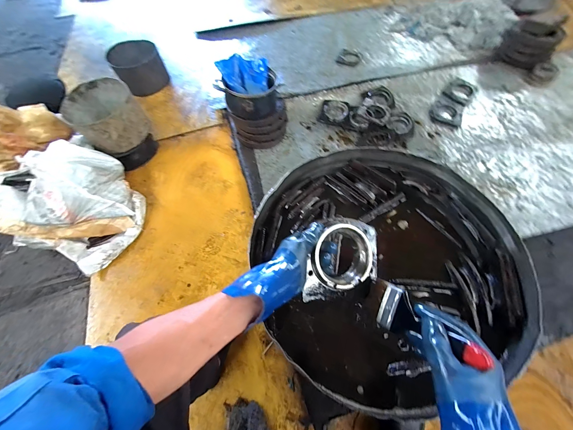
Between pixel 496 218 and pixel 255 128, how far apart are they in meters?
0.90

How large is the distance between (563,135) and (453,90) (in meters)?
0.53

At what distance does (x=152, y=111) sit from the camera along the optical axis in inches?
55.49

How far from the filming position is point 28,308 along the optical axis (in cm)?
90.4

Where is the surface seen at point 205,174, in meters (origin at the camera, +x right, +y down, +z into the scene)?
(-0.391, -0.196, 1.196)

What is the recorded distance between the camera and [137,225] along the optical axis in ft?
3.48

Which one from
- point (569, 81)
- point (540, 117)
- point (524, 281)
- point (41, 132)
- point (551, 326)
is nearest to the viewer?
point (524, 281)

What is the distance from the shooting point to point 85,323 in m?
0.88

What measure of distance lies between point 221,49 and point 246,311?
6.197ft

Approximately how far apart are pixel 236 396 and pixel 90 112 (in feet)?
4.15

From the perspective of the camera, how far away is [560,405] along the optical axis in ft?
2.42

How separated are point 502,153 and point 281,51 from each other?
1404 millimetres

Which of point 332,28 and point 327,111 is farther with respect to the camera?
point 332,28

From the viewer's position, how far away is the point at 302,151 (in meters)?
1.19

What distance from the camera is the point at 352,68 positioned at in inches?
59.48

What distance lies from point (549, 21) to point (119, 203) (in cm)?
220.5

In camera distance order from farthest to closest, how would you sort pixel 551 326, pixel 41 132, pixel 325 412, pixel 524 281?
pixel 41 132 > pixel 551 326 > pixel 325 412 > pixel 524 281

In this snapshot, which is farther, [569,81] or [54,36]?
[54,36]

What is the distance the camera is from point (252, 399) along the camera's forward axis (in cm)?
75.3

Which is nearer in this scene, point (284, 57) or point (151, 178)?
point (151, 178)

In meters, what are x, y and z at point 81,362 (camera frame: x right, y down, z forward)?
(-0.223, 0.161, 0.268)

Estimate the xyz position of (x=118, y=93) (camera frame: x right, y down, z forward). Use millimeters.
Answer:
(-776, -560, 1138)

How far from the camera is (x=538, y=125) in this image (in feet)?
3.87
